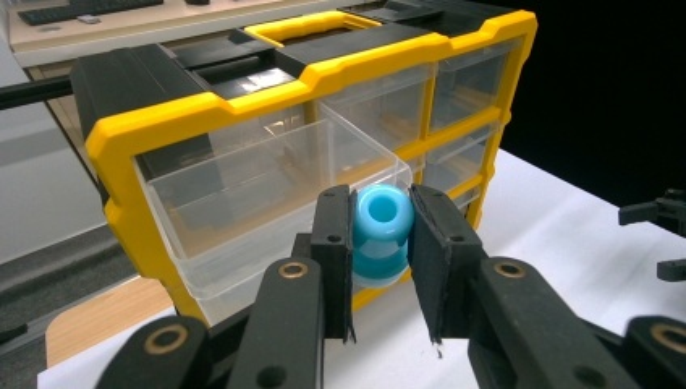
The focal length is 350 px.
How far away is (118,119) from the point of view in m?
0.179

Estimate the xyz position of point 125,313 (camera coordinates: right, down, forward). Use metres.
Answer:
(-0.293, 0.159, 0.468)

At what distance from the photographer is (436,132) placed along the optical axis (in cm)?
35.7

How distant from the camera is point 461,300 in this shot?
0.255 feet

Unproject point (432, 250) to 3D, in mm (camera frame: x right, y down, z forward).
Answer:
(21, 13, 82)

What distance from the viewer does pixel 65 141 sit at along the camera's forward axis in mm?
1153

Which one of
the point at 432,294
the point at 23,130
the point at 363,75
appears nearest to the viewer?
the point at 432,294

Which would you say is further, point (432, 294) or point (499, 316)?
point (432, 294)

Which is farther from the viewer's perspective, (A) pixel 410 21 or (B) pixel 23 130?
(B) pixel 23 130

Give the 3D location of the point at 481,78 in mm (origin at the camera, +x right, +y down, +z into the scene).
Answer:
(141, -118, 357)

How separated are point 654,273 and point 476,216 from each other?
0.246m

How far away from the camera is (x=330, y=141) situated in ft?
0.771

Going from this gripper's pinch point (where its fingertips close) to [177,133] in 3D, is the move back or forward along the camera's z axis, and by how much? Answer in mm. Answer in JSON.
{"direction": "forward", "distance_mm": 77}

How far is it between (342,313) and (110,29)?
139.9 centimetres

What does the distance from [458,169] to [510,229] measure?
0.194 m

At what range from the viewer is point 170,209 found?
19.2 centimetres

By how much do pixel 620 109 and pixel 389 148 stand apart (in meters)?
0.927

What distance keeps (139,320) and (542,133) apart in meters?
1.194

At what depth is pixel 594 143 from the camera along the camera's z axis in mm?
1005

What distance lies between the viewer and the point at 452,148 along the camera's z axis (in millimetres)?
372

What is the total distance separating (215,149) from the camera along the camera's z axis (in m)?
0.223

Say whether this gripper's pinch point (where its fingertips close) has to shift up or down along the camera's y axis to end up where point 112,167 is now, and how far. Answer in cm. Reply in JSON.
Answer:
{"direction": "up", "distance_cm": 2.1}

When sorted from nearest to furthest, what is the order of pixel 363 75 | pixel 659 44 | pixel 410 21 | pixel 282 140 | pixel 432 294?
pixel 432 294
pixel 282 140
pixel 363 75
pixel 410 21
pixel 659 44

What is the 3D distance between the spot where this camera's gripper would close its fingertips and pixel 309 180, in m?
0.132

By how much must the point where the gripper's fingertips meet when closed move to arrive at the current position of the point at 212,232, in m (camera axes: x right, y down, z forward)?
(-0.089, 0.016, 0.100)

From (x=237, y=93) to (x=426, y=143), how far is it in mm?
197

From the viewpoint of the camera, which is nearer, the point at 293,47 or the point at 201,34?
the point at 293,47
